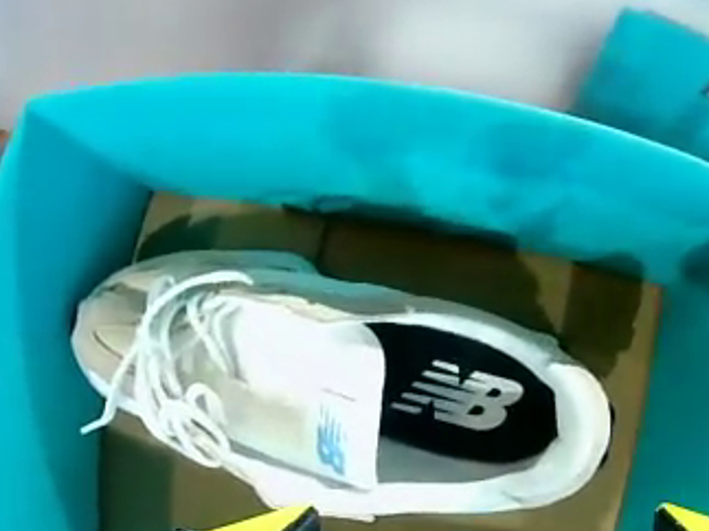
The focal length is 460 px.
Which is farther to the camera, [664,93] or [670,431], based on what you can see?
[664,93]

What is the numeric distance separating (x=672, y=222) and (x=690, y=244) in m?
0.02

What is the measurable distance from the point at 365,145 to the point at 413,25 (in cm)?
63.7

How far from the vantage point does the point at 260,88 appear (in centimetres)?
16.6

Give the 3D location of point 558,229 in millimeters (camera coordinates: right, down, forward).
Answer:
(101, -20, 216)

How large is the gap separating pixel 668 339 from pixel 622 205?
10.3 cm

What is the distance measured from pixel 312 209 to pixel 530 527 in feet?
0.75

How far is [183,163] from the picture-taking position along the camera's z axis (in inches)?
9.95

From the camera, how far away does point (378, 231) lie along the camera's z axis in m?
0.28

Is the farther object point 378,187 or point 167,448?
point 167,448

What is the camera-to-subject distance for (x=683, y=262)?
19.6 cm

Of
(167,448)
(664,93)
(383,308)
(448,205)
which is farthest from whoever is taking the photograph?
(664,93)

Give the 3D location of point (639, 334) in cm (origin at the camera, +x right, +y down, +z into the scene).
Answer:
(16.7, 3.8, 23.4)

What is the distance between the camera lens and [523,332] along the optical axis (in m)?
0.17

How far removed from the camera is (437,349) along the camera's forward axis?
0.690 feet

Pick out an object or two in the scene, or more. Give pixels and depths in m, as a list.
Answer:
- white sneaker (347, 387): 0.159 m

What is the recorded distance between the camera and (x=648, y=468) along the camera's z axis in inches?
7.71

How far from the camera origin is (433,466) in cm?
18.7
